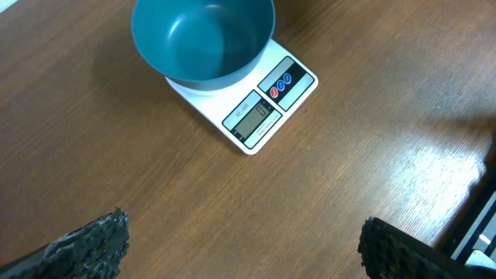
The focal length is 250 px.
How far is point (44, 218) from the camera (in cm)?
33.7
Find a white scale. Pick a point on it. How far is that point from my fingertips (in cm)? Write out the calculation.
Where the fingertips would meet: pixel (245, 229), depth: about 9.5 cm
White scale: pixel (249, 108), depth: about 35.0 cm
Forward = object depth - fingertip depth = 35.0 - 9.5 = 25.5 cm
Right of the fingertips: about 0.2 cm
Down from the fingertips: about -7.8 cm
Total distance = sqrt(forward^2 + right^2 + down^2) = sqrt(25.5^2 + 0.2^2 + (-7.8)^2) = 26.7 cm
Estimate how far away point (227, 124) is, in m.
0.34
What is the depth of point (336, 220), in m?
0.33
